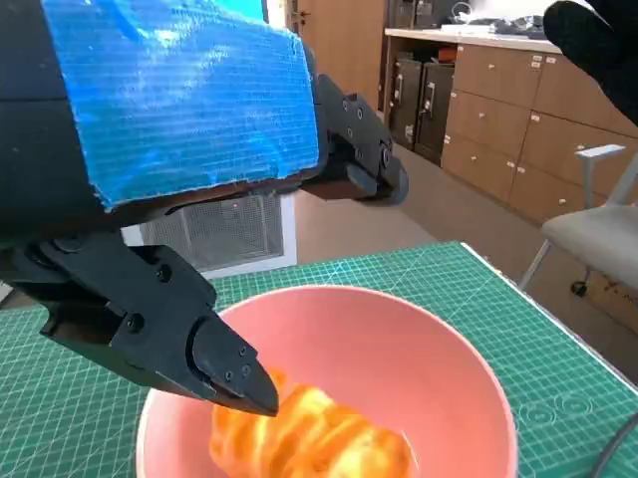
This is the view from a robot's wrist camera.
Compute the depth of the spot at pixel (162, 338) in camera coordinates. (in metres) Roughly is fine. ~0.08 m
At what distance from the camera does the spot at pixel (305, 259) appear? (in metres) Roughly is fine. ~1.77 m
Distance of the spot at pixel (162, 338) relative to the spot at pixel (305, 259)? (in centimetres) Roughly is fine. ~168 cm
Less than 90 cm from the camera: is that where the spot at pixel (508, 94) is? No
